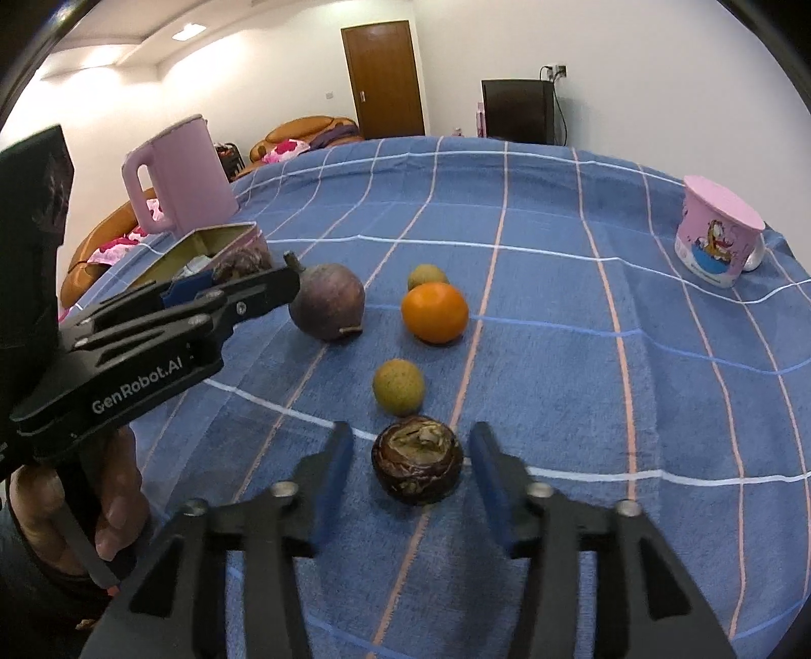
Suppose this picture is shown in a mirrored, selfie-style preview. Does the tall pink jug at (181, 161) appear on the left or right side of the small yellow-green fruit at (398, 385)?
Right.
If the dark wrinkled fruit at (418, 456) is nudged a bit to the right in the camera view, does the horizontal gap between it and the tall pink jug at (181, 161) shrink?
No.
Should the camera swing right or left to bring the blue cloth at (626, 376) toward the centre of the view?
Right.
